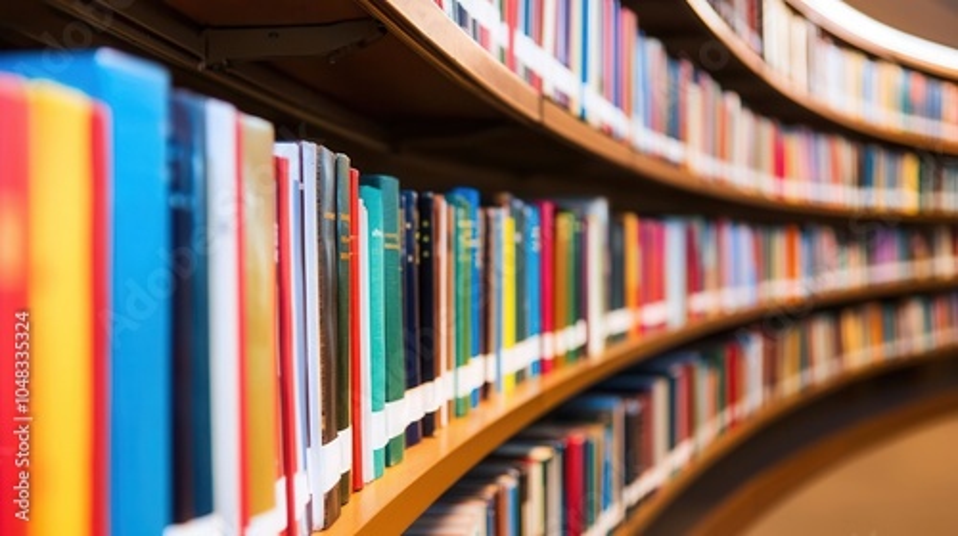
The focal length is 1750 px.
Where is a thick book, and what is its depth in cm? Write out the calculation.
Location: (190, 314)
Opposite edges: (186, 92), (194, 521)
Span in the image = sqrt((194 - 186)^2 + (521 - 92)^2) = 429 px
Physical span ≈ 22.6 cm
Distance = focal length * physical span / span in the image = 1750 * 22.6 / 429 = 92.2 cm
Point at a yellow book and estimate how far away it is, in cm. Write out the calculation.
Location: (508, 297)
Opposite edges: (506, 211), (508, 393)
Span in the image = sqrt((508 - 506)^2 + (393 - 211)^2) = 182 px
Physical span ≈ 17.9 cm
Distance = focal length * physical span / span in the image = 1750 * 17.9 / 182 = 172.1 cm
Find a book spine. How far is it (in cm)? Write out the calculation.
Location: (330, 334)
Opposite edges: (326, 150), (330, 521)
Span in the image = sqrt((330 - 326)^2 + (521 - 150)^2) = 371 px
Physical span ≈ 24.4 cm
Distance = focal length * physical span / span in the image = 1750 * 24.4 / 371 = 115.1 cm
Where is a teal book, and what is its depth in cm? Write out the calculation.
Location: (376, 324)
Opposite edges: (364, 178), (380, 473)
Span in the image = sqrt((380 - 364)^2 + (473 - 178)^2) = 295 px
Physical span ≈ 21.4 cm
Distance = focal length * physical span / span in the image = 1750 * 21.4 / 295 = 126.9 cm
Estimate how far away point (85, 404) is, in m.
0.873
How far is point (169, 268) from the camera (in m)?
0.906
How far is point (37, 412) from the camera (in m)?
0.868
